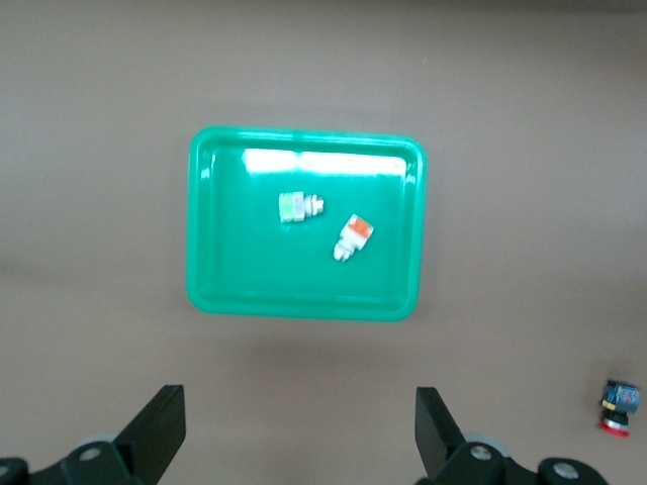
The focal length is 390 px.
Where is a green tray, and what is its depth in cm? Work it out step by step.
Pixel: (255, 263)
Edges: (188, 218), (423, 230)
Size in pixels = sqrt((423 - 188)^2 + (230 - 218)^2) = 235 px
Actual size ≈ 32.9 cm
Depth = focal length * actual size / size in pixels = 390 * 32.9 / 235 = 54.6 cm
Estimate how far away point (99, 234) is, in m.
0.580
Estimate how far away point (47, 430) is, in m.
0.606
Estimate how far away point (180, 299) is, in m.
0.589
